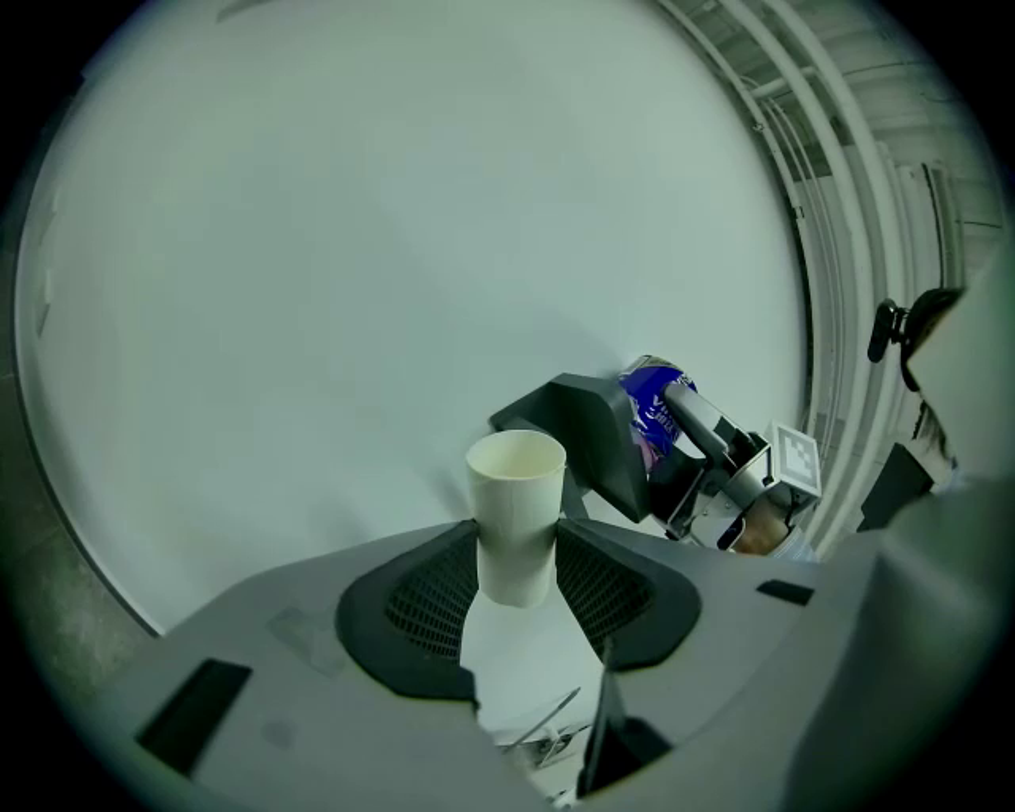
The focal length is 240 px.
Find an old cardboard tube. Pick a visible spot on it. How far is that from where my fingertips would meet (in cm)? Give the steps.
Where the fingertips would meet: at (527, 515), depth ≈ 11.0 cm
Old cardboard tube: at (514, 492), depth ≈ 8.5 cm
Ahead = object depth - fingertip depth = 8.5 - 11.0 = -2.5 cm
Right of the fingertips ≈ -0.7 cm
Down from the fingertips ≈ -2.2 cm
Total distance = √(ahead² + right² + down²) = √((-2.5)² + (-0.7)² + (-2.2)²) = 3.4 cm
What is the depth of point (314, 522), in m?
0.20
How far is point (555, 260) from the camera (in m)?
0.24
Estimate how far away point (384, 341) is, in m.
0.20
